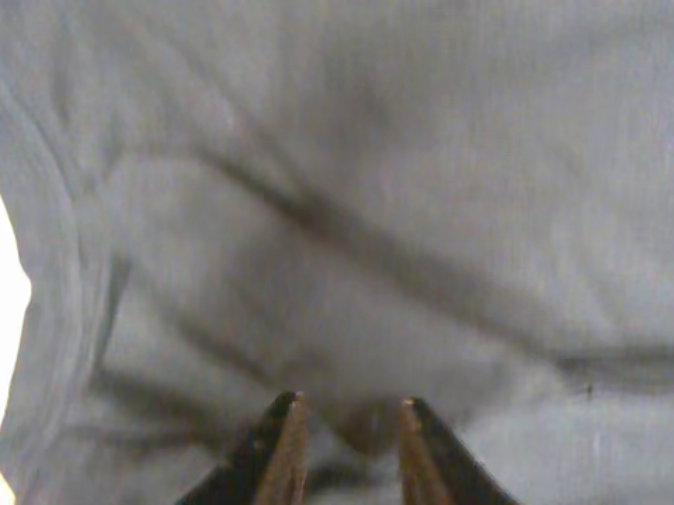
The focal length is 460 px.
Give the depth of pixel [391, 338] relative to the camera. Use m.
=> Approximately 0.187m.
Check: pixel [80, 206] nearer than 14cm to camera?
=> nope
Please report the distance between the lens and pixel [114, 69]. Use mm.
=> The camera is 178mm from pixel [114, 69].
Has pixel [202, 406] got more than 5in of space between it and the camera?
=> yep
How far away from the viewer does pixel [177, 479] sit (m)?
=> I'd say 0.206m.
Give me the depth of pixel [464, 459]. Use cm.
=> The depth is 6.5cm.
